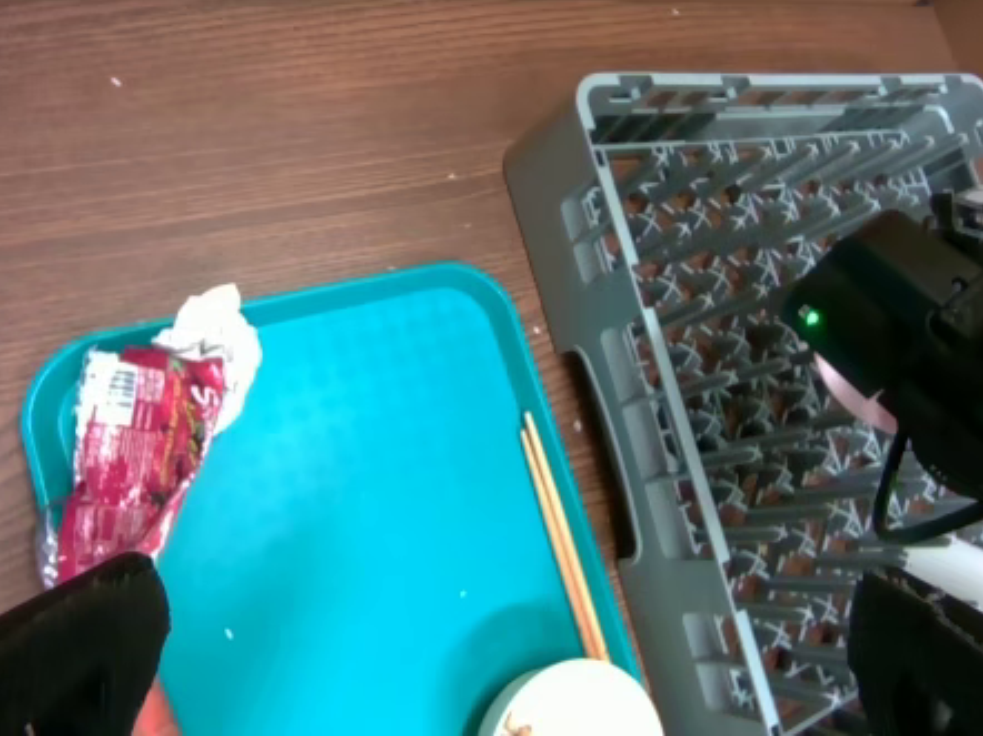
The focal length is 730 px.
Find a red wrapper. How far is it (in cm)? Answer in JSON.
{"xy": [154, 399], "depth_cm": 38.7}
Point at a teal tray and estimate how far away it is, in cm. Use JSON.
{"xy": [361, 577], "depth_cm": 43.8}
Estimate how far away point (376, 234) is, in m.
0.506
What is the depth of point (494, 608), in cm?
46.8
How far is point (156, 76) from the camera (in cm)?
47.1
